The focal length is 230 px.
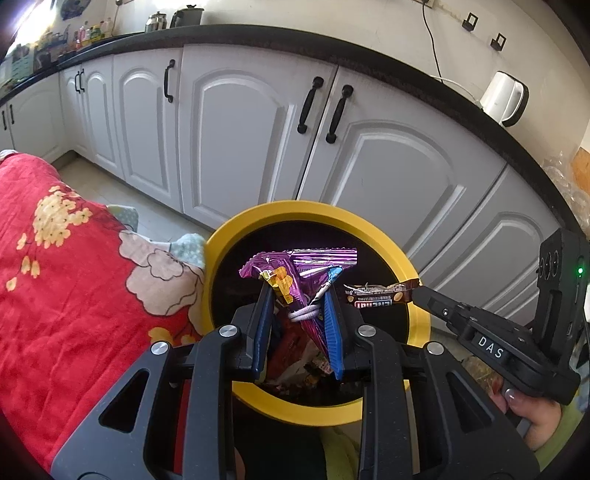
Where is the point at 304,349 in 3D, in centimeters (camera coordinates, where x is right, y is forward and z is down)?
(1.7, 36.0, 19.9)

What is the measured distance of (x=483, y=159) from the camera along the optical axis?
0.313 m

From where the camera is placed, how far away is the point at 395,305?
275mm

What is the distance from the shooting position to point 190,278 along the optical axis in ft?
0.510

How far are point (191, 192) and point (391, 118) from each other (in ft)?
2.027

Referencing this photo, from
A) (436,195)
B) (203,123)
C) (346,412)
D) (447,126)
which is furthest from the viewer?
(203,123)

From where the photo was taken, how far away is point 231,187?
60.7 cm

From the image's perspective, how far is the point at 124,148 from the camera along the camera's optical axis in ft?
2.199

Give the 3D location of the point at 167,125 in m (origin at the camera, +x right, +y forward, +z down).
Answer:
(-0.373, 0.535, -0.322)

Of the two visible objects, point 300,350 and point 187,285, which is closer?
point 187,285

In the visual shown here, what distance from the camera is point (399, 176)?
419 mm

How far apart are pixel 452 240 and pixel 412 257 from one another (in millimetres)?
118

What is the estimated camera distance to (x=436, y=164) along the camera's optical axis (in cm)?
37.1

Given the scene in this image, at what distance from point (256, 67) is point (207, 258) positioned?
398mm

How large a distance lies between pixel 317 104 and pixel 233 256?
329mm

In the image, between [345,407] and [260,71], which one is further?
[260,71]

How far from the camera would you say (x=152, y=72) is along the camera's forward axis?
0.426 meters
